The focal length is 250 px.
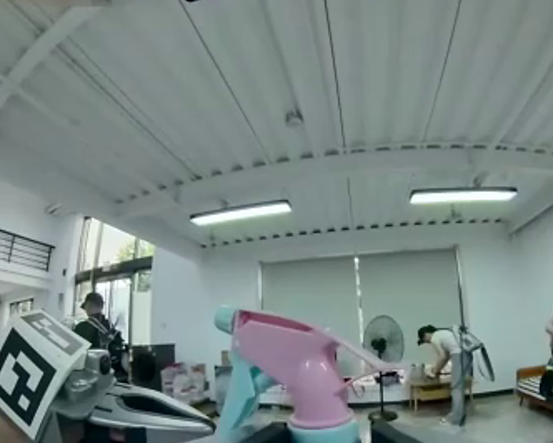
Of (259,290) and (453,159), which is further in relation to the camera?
(259,290)

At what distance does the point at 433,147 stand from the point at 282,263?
2906mm

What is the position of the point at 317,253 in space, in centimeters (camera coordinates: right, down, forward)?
(64.4, 50.8, 400.7)

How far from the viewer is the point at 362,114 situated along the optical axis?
1.907 m

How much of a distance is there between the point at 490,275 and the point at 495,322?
74.8 cm

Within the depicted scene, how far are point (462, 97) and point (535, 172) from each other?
122.9 centimetres

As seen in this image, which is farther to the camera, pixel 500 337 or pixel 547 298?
pixel 500 337

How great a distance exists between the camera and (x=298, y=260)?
4.142 m

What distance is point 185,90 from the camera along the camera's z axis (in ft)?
5.987

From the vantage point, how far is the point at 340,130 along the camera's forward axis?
2.102 m

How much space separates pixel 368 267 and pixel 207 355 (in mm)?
3122

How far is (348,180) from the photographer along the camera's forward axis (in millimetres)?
2747

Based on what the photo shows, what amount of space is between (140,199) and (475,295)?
4.727 metres

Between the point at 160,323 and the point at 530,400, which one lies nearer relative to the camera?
the point at 530,400

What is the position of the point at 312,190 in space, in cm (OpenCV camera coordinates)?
(40.4, -36.4, 297.3)

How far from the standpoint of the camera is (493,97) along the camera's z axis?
1447mm

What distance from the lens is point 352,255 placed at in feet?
12.630

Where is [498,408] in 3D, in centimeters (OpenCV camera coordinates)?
(268.8, 217.7, 170.2)

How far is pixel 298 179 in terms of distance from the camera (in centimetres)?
243.1

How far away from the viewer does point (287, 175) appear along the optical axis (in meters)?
2.447

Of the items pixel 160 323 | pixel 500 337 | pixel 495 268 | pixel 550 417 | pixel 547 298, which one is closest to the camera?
pixel 550 417

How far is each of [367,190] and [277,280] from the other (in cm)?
212.8

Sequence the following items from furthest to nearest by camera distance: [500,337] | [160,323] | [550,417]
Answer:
[160,323], [500,337], [550,417]
